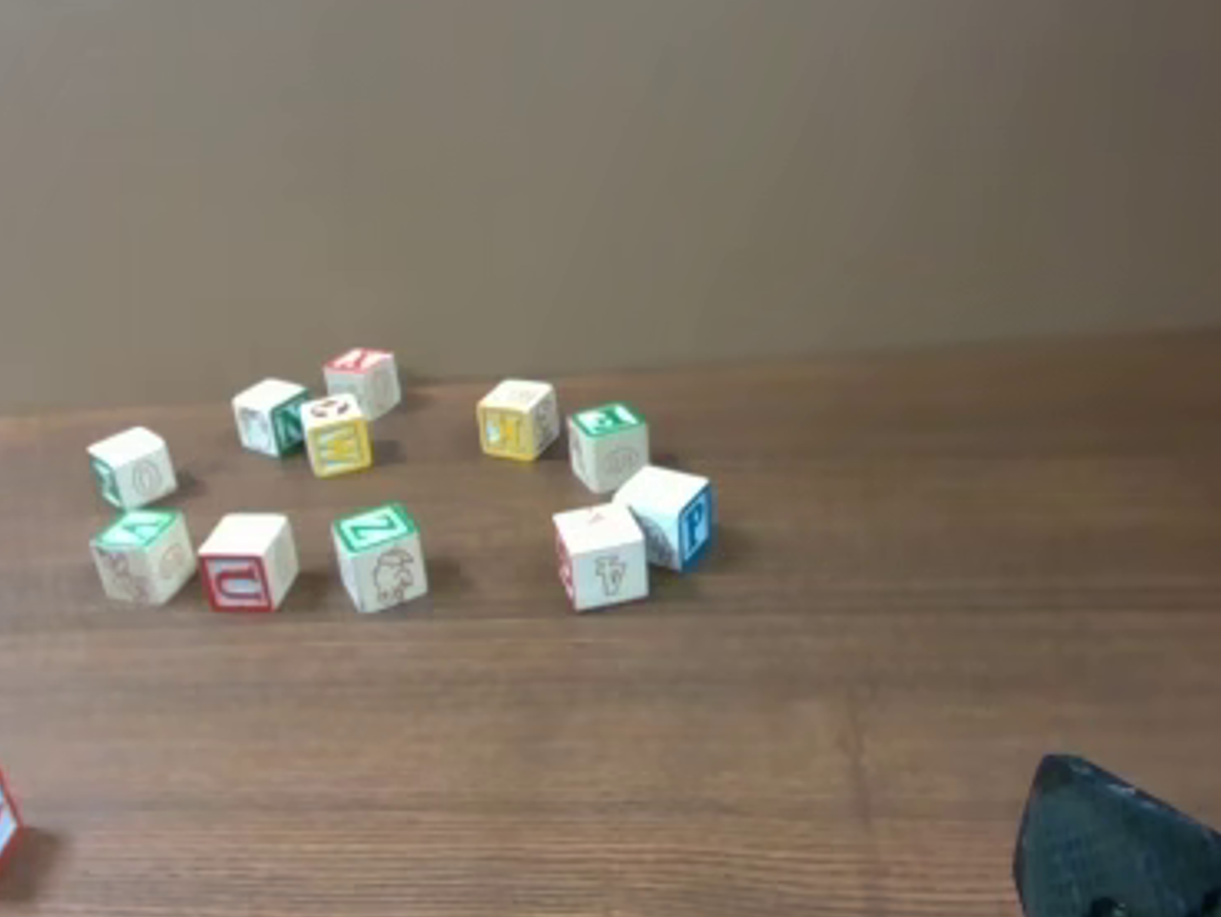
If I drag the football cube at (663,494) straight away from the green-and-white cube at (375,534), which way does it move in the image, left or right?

Right.

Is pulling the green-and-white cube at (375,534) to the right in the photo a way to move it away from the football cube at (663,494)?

No.

